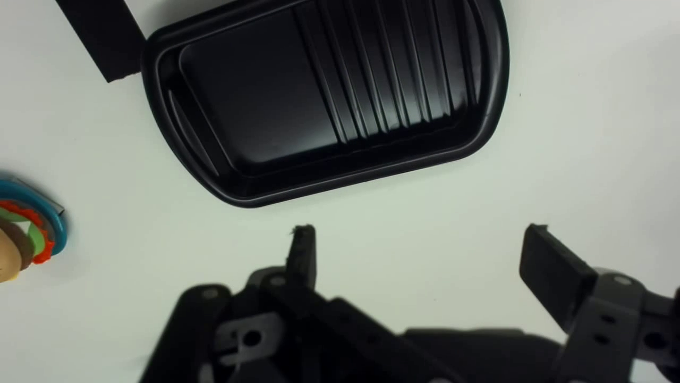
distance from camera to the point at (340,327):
4 in.
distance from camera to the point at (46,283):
18 in.
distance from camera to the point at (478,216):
14 in.
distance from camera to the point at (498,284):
16 in.
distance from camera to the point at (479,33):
10 in.
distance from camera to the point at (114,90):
13 in.
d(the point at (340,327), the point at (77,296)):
20 in.
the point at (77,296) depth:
18 in.
